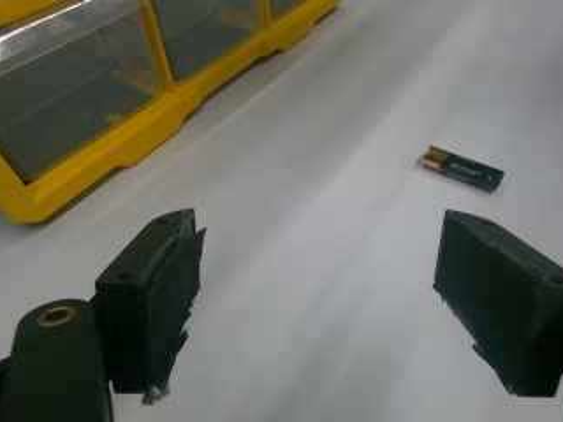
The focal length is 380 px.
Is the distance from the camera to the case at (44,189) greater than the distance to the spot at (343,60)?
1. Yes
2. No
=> 2
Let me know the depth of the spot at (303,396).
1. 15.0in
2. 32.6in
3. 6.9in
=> 3
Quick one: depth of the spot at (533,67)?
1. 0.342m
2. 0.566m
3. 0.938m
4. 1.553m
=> 1
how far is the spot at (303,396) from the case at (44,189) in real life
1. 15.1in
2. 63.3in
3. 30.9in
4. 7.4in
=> 4
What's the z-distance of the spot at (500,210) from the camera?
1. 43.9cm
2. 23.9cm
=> 2
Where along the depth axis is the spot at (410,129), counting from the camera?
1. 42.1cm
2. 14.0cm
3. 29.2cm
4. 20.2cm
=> 3
